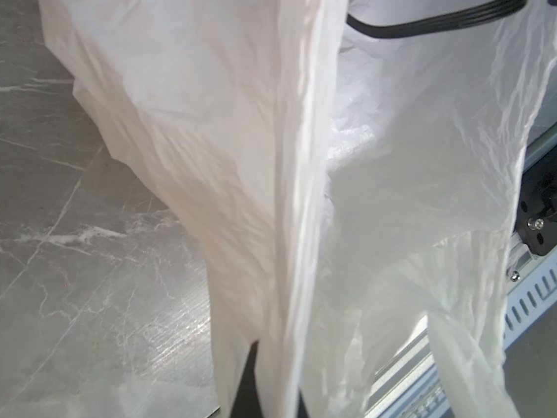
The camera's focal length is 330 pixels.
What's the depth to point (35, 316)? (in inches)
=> 9.3in from the camera.
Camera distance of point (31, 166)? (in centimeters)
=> That's 22.4cm.
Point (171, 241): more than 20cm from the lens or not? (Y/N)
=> Y
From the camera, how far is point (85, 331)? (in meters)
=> Roughly 0.245m from the viewpoint.
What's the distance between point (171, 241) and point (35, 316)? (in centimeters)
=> Roughly 10.2cm.
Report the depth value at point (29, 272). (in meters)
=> 0.232m.
